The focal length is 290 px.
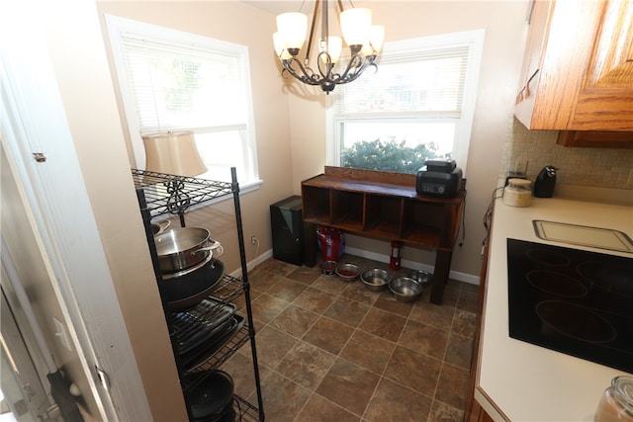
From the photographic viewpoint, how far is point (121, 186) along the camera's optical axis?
2.55ft

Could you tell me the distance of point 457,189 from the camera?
2.20 meters

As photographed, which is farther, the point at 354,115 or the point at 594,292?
the point at 354,115

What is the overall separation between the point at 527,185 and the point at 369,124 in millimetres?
1421

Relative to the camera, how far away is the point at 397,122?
2.63m

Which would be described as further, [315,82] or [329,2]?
[329,2]

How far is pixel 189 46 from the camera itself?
82.2 inches

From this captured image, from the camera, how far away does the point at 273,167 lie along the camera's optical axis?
10.1 ft

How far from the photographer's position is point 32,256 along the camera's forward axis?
715mm

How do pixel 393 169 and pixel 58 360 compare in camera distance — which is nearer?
pixel 58 360

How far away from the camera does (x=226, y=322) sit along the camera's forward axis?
130 centimetres

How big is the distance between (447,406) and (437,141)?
6.46 ft

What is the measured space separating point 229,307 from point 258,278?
5.11 ft

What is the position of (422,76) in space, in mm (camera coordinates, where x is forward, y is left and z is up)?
(2428, -899, 1138)

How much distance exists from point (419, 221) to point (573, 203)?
1.10 m

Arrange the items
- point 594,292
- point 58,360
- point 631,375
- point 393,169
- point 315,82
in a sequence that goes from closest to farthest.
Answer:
point 631,375 → point 58,360 → point 594,292 → point 315,82 → point 393,169

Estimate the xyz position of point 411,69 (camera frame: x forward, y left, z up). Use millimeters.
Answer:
(2451, -815, 1208)

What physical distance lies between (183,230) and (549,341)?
1386mm

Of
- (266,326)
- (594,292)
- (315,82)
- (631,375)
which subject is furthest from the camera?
(266,326)

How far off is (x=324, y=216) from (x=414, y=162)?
39.5 inches

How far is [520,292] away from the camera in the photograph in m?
1.02

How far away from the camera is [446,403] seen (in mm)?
1619

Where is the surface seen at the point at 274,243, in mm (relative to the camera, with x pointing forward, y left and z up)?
(3178, 465, -361)
